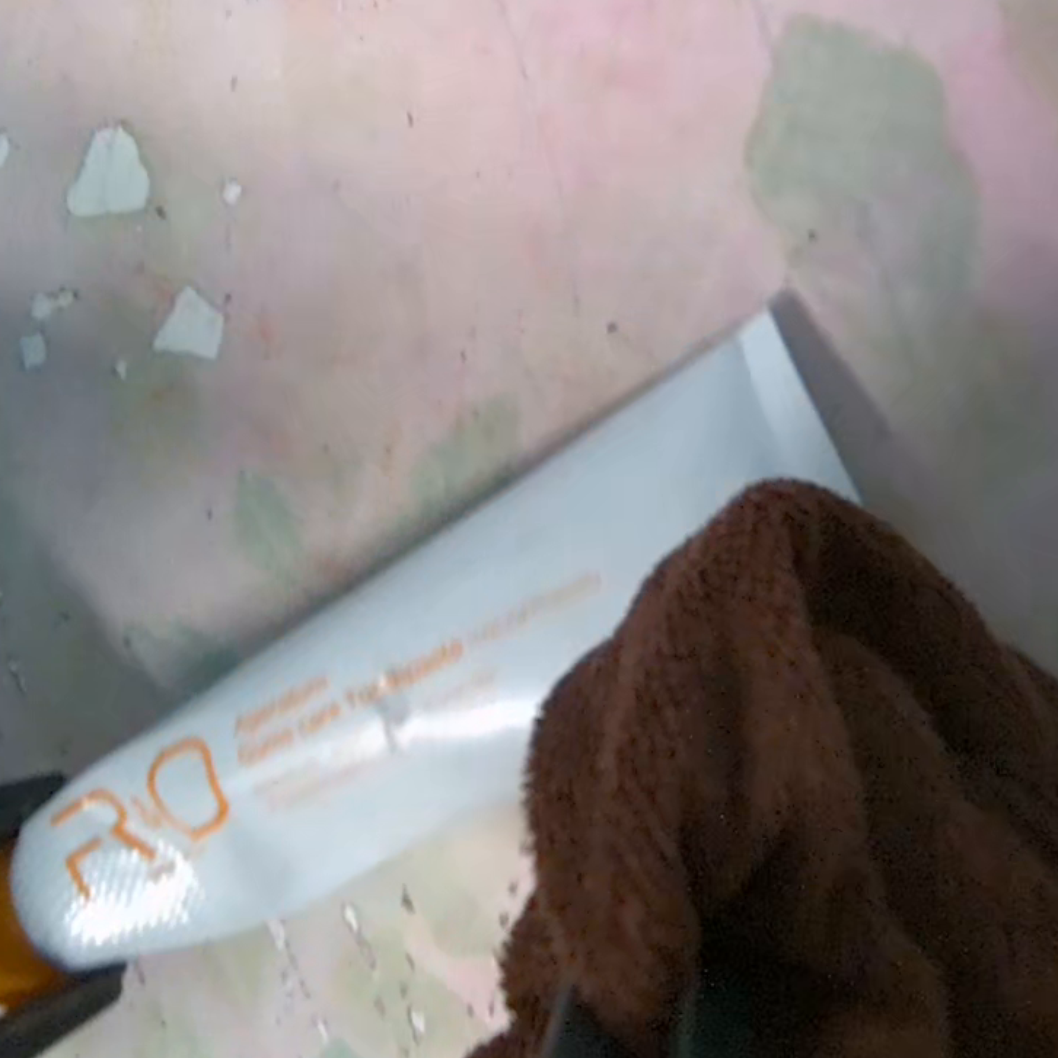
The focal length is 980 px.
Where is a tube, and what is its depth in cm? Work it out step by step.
Pixel: (363, 732)
Edges: (45, 955), (824, 428)
Span in pixels = sqrt((824 - 45)^2 + (955 - 428)^2) = 941 px
True span ≈ 15.4 cm
Distance = focal length * true span / span in pixels = 980 * 15.4 / 941 = 16.0 cm
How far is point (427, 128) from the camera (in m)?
0.174
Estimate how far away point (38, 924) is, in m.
0.167
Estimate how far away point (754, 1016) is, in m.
0.080
